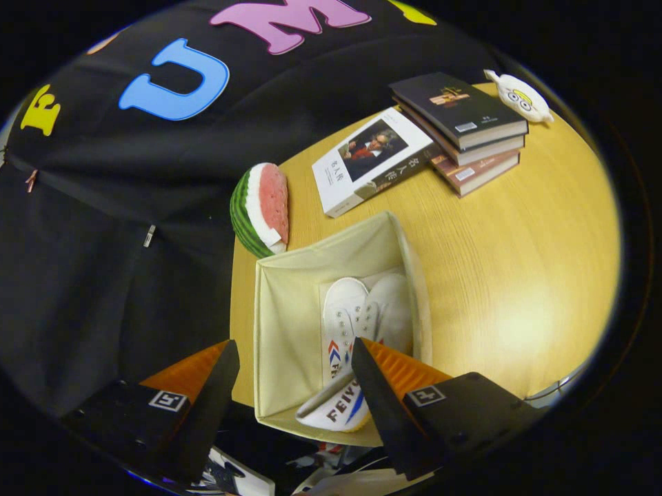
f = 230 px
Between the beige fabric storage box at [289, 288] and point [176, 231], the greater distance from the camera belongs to point [176, 231].
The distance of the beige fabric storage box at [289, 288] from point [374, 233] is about 0.19 m.
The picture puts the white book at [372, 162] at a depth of 0.41 m.
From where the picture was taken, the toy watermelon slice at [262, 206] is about 0.49 m away.
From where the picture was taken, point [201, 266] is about 0.95 m away.
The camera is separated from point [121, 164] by 0.51 m.
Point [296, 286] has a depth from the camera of 0.39 m.
